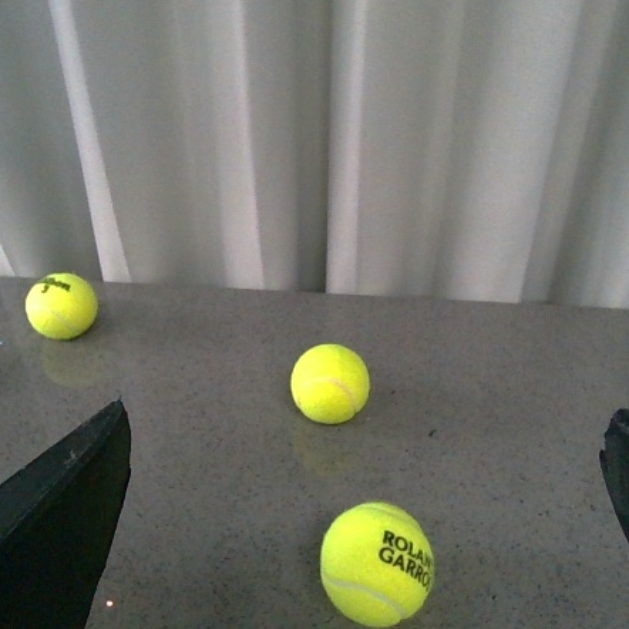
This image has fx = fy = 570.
<question>In which lateral direction, left or right, does the yellow-green ball at <374, 557> sit relative to the gripper?</question>
<answer>right</answer>
<question>Quick check: fingertips to the yellow-green ball at <374, 557>, along the approach axis, how far? I need it in mm. Roughly is fine.</question>
<answer>124 mm</answer>
<question>To point my fingers straight at the yellow-green ball at <374, 557>, up or down in my image?</question>
<answer>down</answer>
